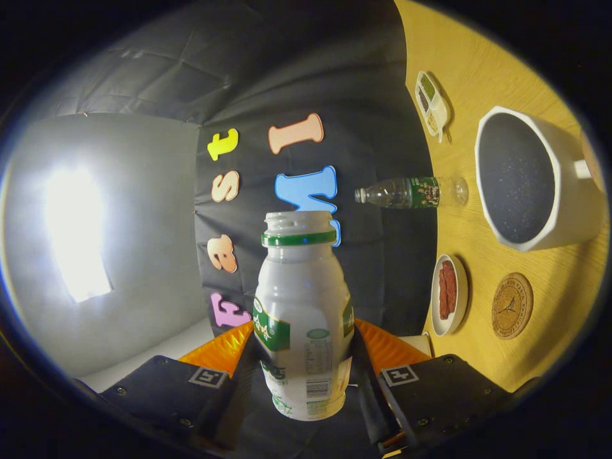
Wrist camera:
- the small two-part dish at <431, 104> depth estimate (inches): 13.3
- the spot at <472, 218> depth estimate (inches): 11.2
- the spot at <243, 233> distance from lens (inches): 40.8
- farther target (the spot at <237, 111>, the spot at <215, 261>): spot at <215, 261>
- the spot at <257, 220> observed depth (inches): 39.0
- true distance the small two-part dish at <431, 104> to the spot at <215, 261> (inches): 51.8
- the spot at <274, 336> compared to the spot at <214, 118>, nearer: spot at <274, 336>
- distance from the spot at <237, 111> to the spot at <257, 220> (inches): 26.9
